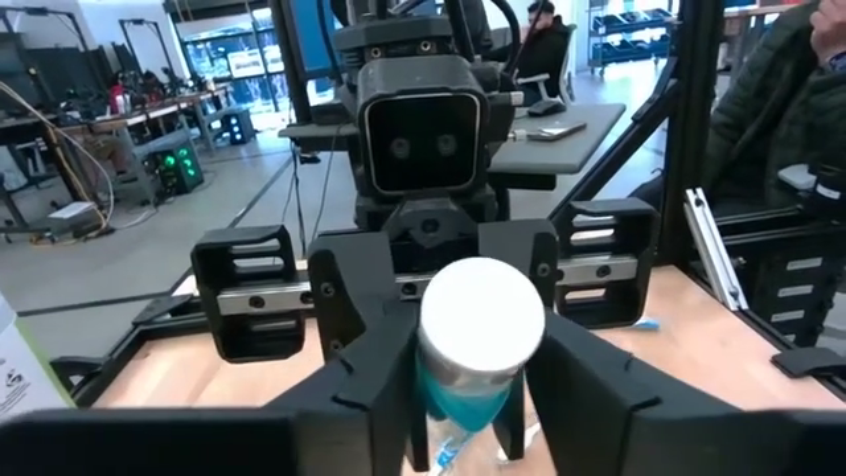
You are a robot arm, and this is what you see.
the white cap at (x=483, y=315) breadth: 2 cm
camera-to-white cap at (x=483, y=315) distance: 8 cm
